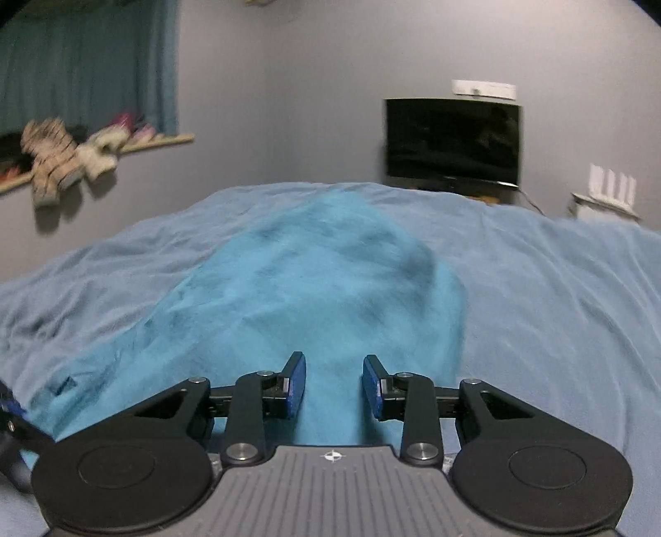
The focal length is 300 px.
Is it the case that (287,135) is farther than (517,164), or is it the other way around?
(287,135)

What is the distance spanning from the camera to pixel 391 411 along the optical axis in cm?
9.4

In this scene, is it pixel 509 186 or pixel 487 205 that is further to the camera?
pixel 509 186

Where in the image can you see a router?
(611, 186)

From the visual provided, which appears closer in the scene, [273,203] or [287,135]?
[273,203]

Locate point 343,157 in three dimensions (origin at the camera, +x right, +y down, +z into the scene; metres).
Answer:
(0.071, -0.941, 2.071)

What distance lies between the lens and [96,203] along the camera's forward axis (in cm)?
128.8

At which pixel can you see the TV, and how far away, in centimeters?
(452, 142), 151.5 centimeters

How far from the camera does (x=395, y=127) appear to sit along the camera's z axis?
1.647 metres

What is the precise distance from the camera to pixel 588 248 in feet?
1.844

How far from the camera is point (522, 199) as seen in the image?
1.464 m

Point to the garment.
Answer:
(313, 289)

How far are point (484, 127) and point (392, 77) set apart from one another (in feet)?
2.366

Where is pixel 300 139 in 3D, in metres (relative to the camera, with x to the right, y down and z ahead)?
(-0.264, -1.170, 2.203)

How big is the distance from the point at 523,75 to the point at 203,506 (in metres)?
2.056

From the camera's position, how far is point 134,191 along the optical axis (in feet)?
4.831

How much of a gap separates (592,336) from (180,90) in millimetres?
2261

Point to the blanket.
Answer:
(557, 289)

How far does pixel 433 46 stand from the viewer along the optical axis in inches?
55.43

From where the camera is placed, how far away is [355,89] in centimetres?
181.6

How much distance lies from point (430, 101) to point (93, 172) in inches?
74.43
